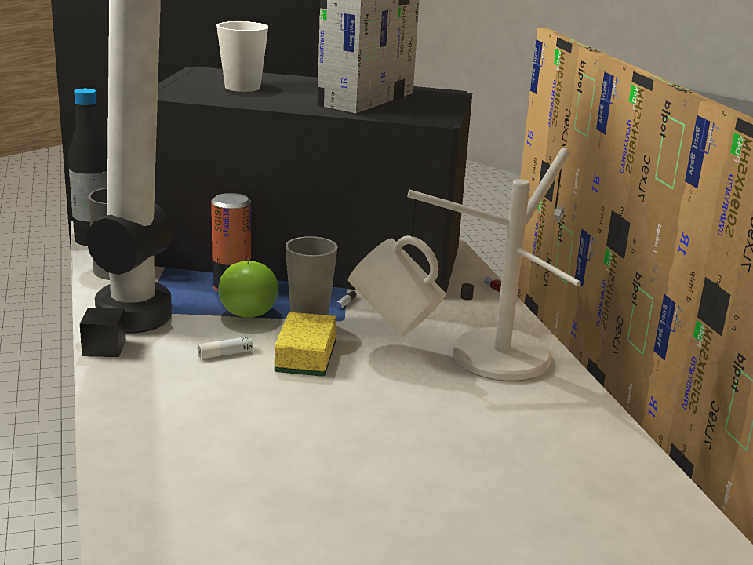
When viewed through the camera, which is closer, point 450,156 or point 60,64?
point 450,156

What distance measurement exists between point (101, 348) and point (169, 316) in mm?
120

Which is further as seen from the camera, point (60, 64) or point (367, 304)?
point (60, 64)

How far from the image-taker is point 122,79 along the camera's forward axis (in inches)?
45.58

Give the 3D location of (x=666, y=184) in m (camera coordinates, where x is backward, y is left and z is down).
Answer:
(-1.373, -0.394, -0.133)

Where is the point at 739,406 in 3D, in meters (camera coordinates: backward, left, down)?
(-1.248, -0.449, 0.153)

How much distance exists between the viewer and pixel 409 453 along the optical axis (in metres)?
1.063

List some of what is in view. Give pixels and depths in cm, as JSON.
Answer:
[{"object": "plug", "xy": [493, 283], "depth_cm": 145.6}, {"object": "cap", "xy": [467, 291], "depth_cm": 141.6}]

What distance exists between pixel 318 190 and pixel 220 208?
13.8cm

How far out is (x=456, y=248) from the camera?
1.568 m

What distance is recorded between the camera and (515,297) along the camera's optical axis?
1227 millimetres

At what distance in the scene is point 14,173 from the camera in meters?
4.524

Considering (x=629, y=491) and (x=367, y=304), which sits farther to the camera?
(x=367, y=304)

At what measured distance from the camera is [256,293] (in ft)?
4.251

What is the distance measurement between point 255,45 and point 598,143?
1.772ft

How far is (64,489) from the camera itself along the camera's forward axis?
242.0 cm

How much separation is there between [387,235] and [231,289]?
235mm

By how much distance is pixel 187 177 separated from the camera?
4.626ft
